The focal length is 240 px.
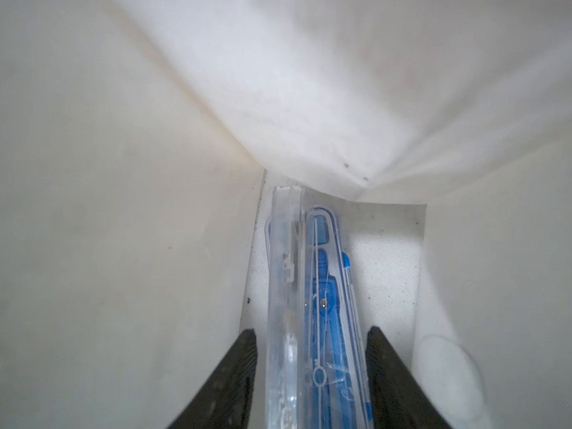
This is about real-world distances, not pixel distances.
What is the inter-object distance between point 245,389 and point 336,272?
0.082 meters

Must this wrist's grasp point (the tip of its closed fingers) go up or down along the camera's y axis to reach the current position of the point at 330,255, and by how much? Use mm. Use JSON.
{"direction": "up", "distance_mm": 23}

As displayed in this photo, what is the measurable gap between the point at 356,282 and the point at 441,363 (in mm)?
61

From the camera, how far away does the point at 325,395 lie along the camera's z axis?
147 millimetres

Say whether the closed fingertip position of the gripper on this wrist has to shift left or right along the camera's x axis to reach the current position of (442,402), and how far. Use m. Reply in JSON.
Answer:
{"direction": "right", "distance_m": 0.071}

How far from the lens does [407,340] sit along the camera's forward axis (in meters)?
0.156

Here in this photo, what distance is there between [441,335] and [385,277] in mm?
45

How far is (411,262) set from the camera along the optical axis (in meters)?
0.161

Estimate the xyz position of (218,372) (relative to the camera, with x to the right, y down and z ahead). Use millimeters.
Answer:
(-21, 46, 79)

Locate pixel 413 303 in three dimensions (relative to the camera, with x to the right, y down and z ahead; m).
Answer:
(0.087, 0.056, 0.158)

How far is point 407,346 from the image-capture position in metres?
0.155

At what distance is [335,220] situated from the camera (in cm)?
16.4

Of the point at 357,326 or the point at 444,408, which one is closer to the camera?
the point at 444,408

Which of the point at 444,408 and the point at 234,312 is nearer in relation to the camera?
the point at 444,408

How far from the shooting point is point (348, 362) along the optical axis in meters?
0.149

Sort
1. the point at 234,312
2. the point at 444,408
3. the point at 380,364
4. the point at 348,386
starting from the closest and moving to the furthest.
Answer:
the point at 380,364 → the point at 444,408 → the point at 348,386 → the point at 234,312

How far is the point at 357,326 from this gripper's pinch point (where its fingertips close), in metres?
0.071

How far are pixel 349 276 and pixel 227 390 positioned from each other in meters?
0.101

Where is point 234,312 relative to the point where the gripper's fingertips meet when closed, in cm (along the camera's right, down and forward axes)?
(-4.3, 1.3, 7.2)

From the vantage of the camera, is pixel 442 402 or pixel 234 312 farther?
pixel 234 312

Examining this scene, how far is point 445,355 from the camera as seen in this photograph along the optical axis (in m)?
0.120

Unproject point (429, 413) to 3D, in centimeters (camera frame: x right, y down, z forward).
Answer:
(3.6, 4.6, 5.8)

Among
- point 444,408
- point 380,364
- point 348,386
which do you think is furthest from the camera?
point 348,386

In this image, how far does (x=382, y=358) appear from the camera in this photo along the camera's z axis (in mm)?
79

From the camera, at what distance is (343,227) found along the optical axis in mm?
169
